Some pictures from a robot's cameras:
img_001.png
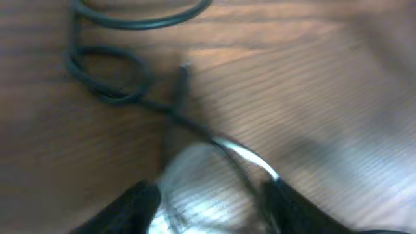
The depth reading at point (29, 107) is 10.2cm.
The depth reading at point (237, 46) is 14.8cm.
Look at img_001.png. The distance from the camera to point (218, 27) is 14.3cm.
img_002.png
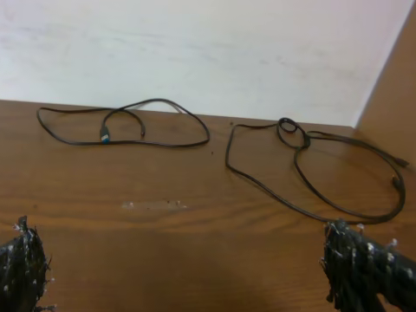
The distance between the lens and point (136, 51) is 53.4cm.
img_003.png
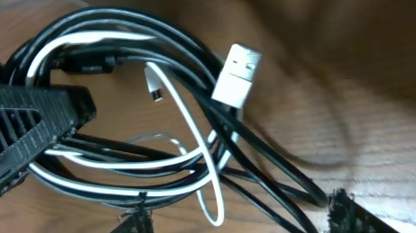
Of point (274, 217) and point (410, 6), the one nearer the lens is point (410, 6).
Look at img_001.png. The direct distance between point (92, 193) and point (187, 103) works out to 7.1cm.
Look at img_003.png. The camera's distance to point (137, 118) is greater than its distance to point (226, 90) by 13.5cm.
